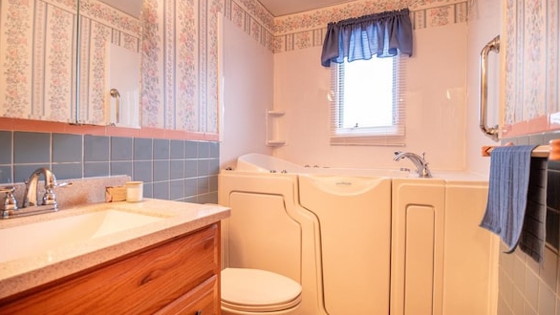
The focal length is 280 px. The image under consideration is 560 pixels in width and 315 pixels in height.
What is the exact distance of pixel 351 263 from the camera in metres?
1.63

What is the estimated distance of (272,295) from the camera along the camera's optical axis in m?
1.30

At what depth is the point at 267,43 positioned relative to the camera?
2771mm

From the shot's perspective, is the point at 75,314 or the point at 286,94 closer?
the point at 75,314

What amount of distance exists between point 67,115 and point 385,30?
242cm

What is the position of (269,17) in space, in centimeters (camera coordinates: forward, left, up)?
(277, 10, 140)

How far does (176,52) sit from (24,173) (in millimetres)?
1013

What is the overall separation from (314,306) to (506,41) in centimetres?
176

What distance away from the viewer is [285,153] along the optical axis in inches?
115

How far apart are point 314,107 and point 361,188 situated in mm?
1356

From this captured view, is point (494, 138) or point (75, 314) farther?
point (494, 138)

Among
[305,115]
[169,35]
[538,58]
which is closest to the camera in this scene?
[538,58]

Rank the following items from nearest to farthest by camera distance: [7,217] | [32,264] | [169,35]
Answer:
[32,264]
[7,217]
[169,35]

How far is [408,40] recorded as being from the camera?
2374 millimetres

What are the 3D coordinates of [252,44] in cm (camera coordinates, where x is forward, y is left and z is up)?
(250, 25, 102)

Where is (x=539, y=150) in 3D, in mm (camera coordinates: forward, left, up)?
(806, -731, 20)

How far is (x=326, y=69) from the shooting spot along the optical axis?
9.01ft

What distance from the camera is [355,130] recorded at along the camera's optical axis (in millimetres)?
2646

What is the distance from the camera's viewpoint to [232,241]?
194cm

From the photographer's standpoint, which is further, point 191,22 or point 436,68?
point 436,68

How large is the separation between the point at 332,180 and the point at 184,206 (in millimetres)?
936

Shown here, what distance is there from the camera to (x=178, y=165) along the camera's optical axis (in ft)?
5.33

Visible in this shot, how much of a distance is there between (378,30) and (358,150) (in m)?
1.07
